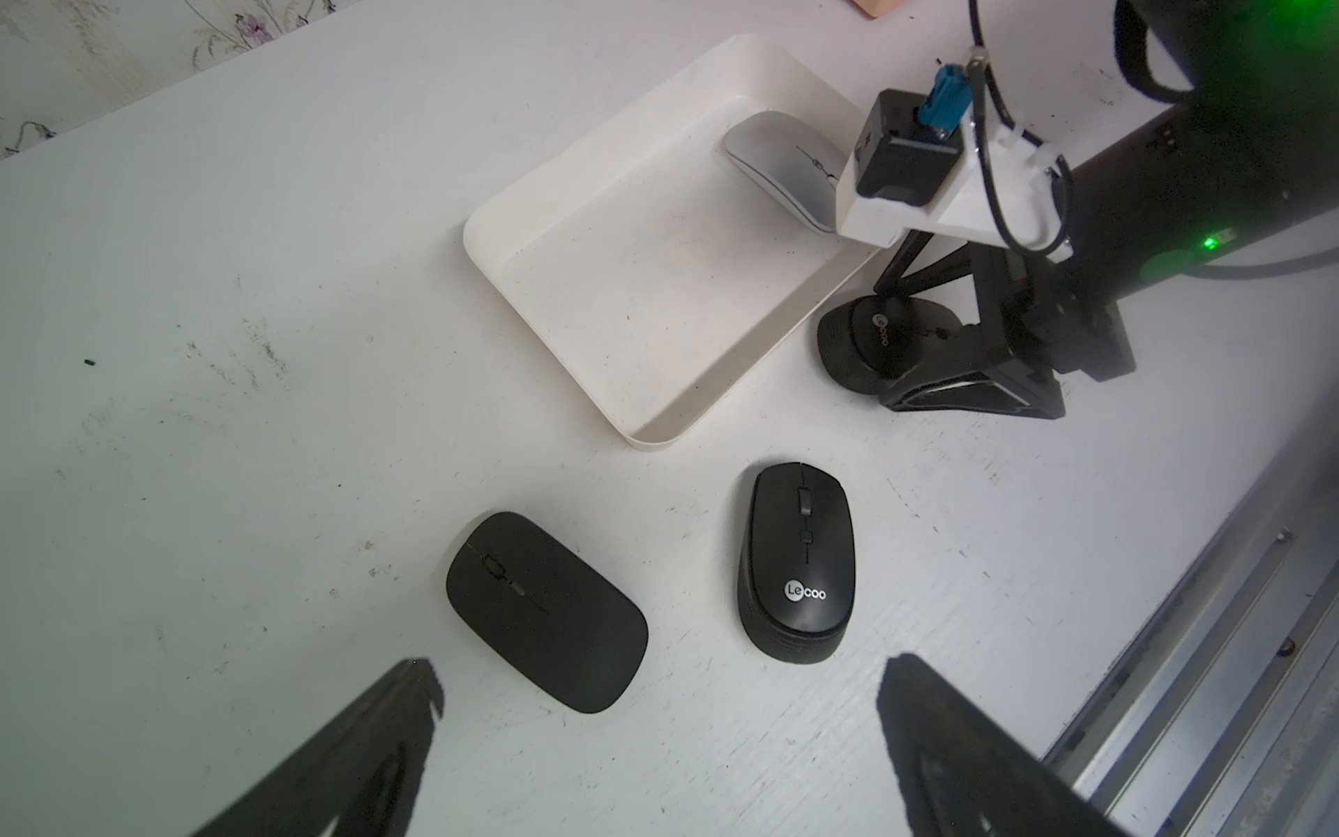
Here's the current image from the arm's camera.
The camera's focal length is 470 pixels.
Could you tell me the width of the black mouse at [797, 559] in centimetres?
Roughly 5.9 centimeters
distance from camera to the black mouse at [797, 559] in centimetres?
Roughly 24.2 centimeters
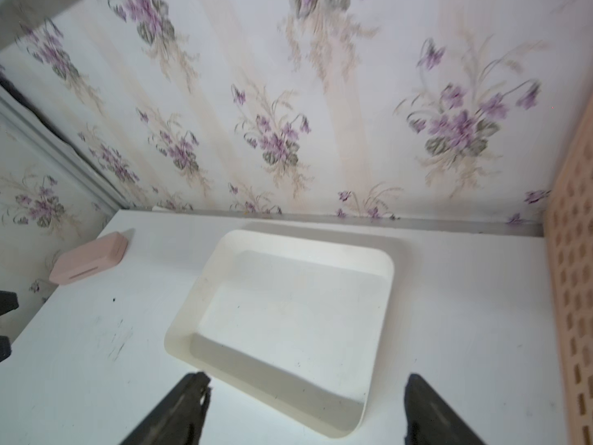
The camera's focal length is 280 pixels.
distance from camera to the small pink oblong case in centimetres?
Roughly 56.0 centimeters
